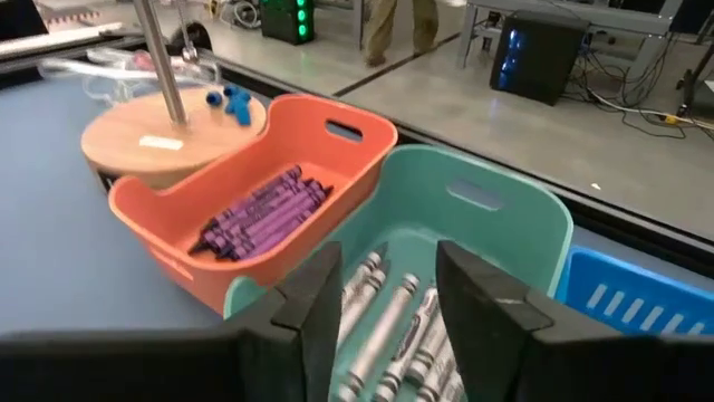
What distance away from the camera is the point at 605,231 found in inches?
9.69

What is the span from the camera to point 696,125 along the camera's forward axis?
2.22m

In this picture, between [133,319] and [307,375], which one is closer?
[307,375]

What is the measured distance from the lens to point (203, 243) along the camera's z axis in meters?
0.22

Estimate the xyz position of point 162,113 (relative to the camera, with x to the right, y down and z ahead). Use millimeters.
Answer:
(-160, -72, 300)

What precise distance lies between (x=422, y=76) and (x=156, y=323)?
280.5 centimetres

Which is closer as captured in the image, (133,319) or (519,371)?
(519,371)

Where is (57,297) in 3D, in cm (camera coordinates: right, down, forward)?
(-16.6, 5.5, 20.0)

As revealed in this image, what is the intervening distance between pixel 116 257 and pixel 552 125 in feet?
8.00

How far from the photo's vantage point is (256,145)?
0.855 ft

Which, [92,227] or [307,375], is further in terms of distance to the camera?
[92,227]

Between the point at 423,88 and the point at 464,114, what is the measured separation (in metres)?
0.42

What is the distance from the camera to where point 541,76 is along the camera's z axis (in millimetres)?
2368

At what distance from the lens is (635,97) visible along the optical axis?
2.47m

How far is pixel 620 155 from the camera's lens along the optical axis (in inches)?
76.59

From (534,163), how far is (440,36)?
2.17 metres

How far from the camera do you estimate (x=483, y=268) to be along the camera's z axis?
82mm
